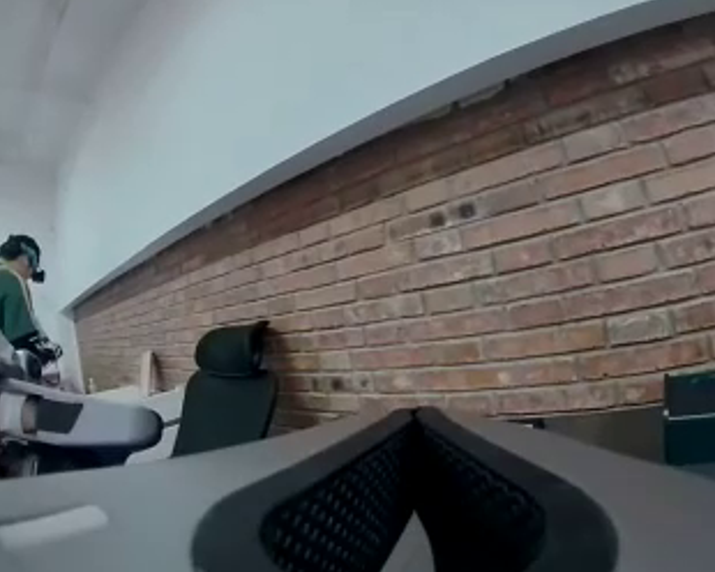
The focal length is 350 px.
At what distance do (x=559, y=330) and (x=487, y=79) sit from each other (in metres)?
0.503

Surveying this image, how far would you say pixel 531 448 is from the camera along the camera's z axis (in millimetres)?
78

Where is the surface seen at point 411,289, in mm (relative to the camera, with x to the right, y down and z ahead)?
(122, 9, 786)

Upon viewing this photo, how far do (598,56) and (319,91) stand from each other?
2.007 ft

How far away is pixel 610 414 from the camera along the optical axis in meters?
0.516

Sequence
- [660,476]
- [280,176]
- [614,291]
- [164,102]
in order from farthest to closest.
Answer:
[164,102] > [280,176] > [614,291] > [660,476]

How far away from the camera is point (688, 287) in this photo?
43.3cm

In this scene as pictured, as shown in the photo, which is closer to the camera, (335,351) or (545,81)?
(545,81)

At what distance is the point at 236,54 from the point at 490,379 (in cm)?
118.2

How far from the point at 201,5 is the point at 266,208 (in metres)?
0.974

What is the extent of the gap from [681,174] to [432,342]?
60.4cm

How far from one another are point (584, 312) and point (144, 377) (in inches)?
76.76

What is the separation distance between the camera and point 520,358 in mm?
640

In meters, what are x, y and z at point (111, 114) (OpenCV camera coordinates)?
(-1.621, -1.035, 1.901)

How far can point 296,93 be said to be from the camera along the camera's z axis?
790 millimetres

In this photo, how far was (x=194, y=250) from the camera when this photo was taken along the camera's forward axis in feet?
4.677

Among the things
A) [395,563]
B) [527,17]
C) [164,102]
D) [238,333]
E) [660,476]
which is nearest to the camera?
[660,476]

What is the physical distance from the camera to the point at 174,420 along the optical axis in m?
1.225

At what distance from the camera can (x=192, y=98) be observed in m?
1.147

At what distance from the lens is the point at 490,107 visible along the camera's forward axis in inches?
24.59

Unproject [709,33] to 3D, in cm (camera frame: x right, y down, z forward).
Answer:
(62.3, -45.0, 32.8)

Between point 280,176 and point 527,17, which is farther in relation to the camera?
point 280,176

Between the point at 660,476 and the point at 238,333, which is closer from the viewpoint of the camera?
the point at 660,476
